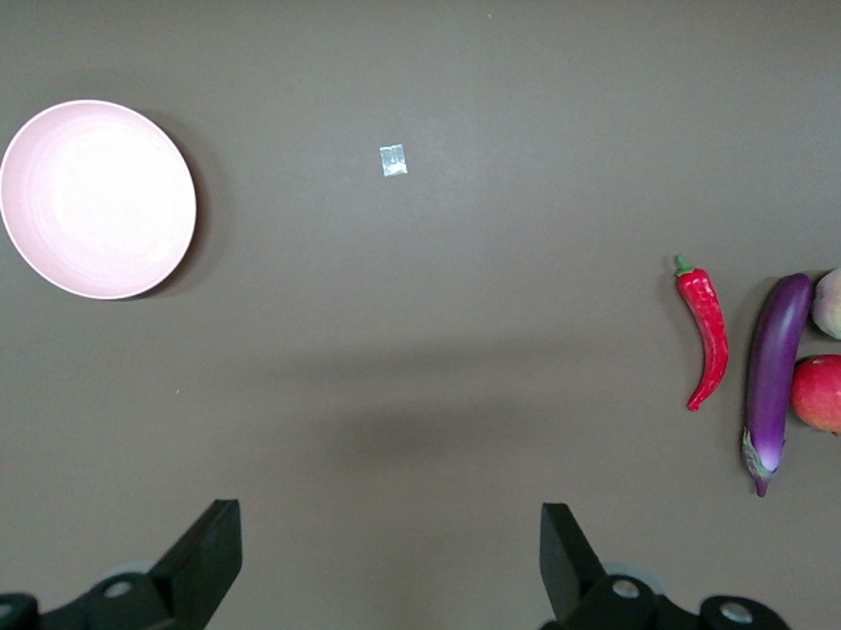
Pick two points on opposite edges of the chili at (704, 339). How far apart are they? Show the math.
Real size ≈ 14.5 cm
Opposite edges: (698, 268), (709, 396)
Apparent size = sqrt((709 - 698)^2 + (396 - 268)^2) = 128 px
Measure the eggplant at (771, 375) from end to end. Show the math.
Real size ≈ 22.6 cm
Opposite edges: (752, 477), (791, 276)
Apparent size = sqrt((791 - 752)^2 + (477 - 276)^2) = 205 px
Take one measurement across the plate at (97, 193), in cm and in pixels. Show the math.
Real size ≈ 19.9 cm
Opposite edges: (97, 101), (97, 298)
Apparent size = 298 - 101 = 197 px
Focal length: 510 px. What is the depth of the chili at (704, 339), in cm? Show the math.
Depth = focal length * real size / apparent size = 510 * 14.5 / 128 = 57.8 cm
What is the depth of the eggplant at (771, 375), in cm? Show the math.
Depth = focal length * real size / apparent size = 510 * 22.6 / 205 = 56.2 cm
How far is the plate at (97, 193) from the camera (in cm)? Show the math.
Depth = focal length * real size / apparent size = 510 * 19.9 / 197 = 51.5 cm
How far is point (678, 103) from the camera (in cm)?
52.4
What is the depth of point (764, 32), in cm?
51.2
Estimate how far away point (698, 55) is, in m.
0.516
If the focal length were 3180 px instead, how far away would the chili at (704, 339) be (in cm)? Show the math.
Depth = focal length * real size / apparent size = 3180 * 14.5 / 128 = 360.2 cm
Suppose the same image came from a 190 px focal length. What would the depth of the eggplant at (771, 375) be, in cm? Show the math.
Depth = focal length * real size / apparent size = 190 * 22.6 / 205 = 20.9 cm
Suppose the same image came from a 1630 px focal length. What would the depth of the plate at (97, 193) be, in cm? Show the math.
Depth = focal length * real size / apparent size = 1630 * 19.9 / 197 = 164.7 cm
